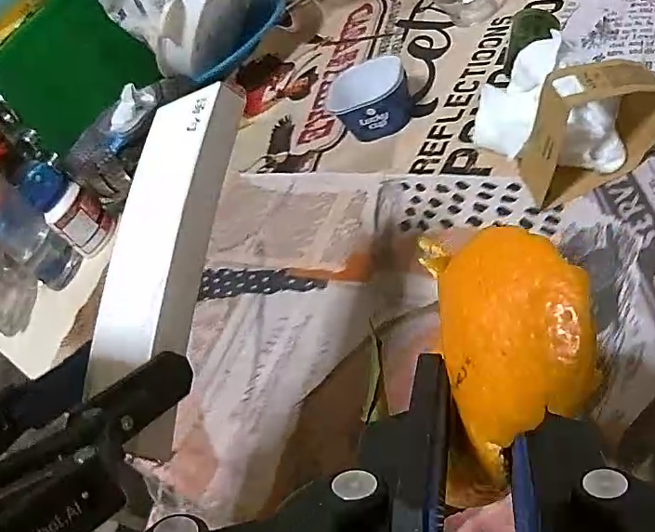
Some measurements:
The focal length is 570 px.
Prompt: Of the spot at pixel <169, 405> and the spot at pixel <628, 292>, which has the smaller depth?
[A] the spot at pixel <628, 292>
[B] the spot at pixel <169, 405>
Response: [B] the spot at pixel <169, 405>

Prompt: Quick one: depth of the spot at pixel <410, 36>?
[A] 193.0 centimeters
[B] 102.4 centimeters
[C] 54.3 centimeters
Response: [C] 54.3 centimeters

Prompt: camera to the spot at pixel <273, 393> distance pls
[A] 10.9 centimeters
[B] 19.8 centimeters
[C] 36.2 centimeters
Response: [C] 36.2 centimeters

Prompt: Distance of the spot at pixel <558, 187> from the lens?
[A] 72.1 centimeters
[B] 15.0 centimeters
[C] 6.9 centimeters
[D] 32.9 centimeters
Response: [D] 32.9 centimeters

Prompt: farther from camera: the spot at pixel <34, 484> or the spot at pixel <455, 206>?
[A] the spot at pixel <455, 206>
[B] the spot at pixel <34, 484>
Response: [A] the spot at pixel <455, 206>

